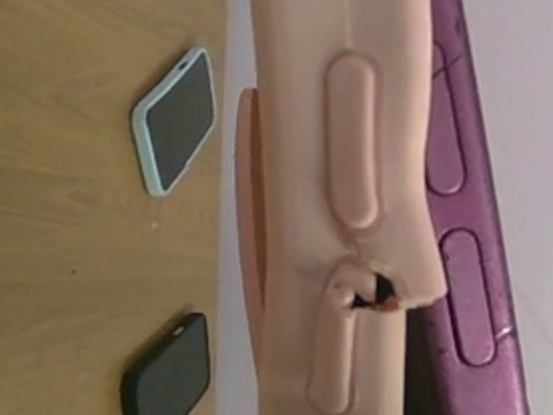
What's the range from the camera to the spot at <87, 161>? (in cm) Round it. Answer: Looks like 52 centimetres.
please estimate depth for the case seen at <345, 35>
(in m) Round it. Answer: About 0.05 metres from the camera.
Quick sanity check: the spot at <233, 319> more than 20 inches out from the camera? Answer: Yes.
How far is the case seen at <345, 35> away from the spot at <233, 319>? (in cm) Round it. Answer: About 78 centimetres, straight-line.
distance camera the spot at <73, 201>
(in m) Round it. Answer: 0.50 metres from the camera.
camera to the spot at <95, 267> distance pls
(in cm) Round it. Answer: That's 53 centimetres.
